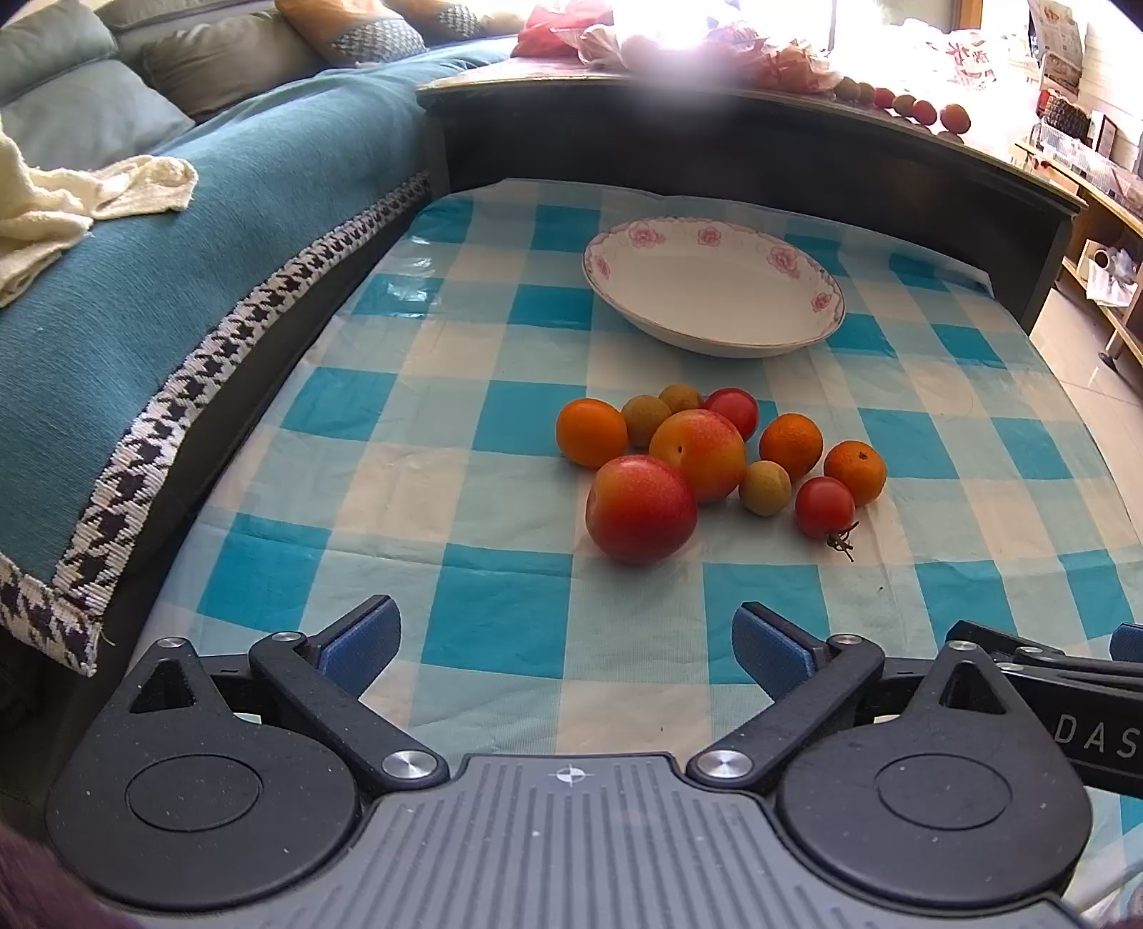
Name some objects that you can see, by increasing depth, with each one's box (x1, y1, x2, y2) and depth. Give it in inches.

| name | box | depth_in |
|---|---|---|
| red apple | [585, 454, 697, 564] | 8.1 |
| red tomato | [795, 477, 857, 560] | 8.9 |
| red apple | [649, 409, 747, 505] | 8.9 |
| small green fruit | [739, 460, 792, 517] | 9.2 |
| small orange fruit | [823, 440, 887, 507] | 9.4 |
| small orange fruit | [759, 413, 824, 482] | 9.6 |
| small orange fruit | [556, 398, 628, 468] | 9.8 |
| red tomato | [704, 387, 759, 439] | 10.4 |
| white floral bowl | [583, 217, 845, 357] | 14.6 |

